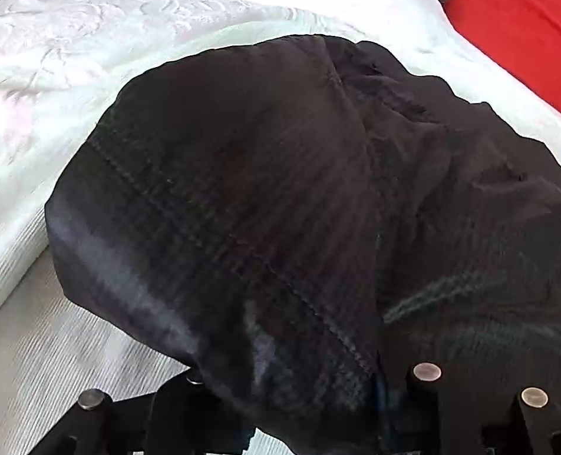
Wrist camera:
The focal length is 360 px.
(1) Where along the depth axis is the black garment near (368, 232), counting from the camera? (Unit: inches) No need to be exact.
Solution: 4 in
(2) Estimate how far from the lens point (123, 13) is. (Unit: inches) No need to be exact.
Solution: 12 in
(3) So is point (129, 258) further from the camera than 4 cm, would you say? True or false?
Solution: true
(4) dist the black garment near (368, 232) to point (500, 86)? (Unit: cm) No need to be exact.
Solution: 50 cm
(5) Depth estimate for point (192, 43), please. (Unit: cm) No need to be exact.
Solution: 26 cm
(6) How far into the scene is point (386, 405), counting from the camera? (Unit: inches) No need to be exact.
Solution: 3 in
